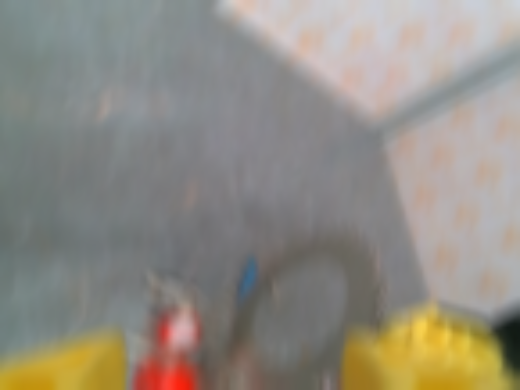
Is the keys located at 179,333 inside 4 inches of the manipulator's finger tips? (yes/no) No.
